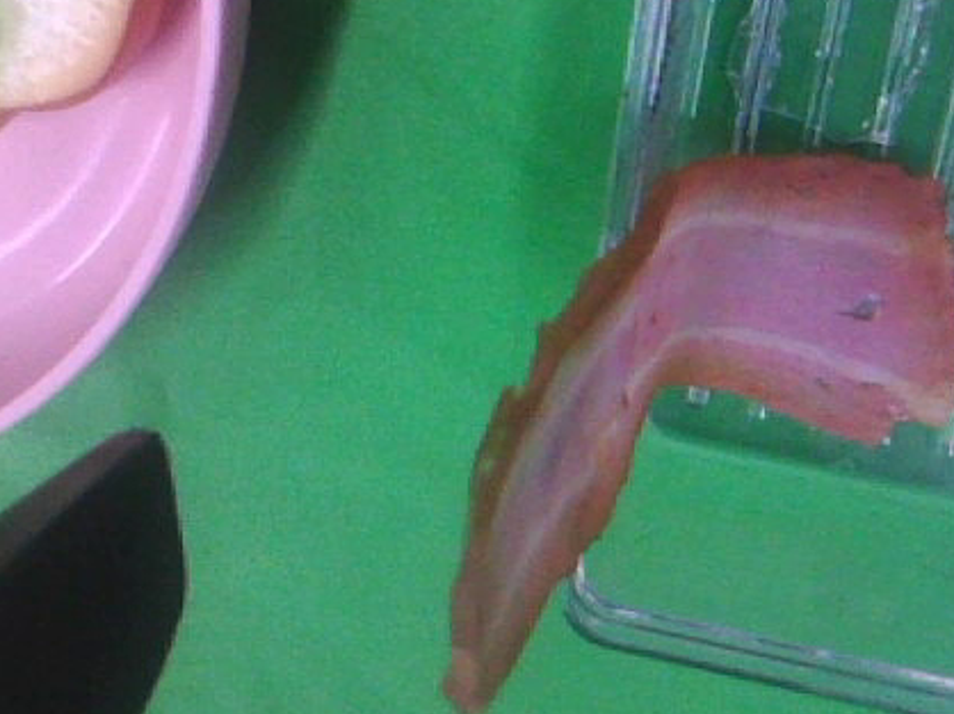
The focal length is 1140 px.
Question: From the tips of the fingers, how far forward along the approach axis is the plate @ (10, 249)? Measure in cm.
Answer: 10

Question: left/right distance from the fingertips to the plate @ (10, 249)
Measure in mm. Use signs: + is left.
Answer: 104

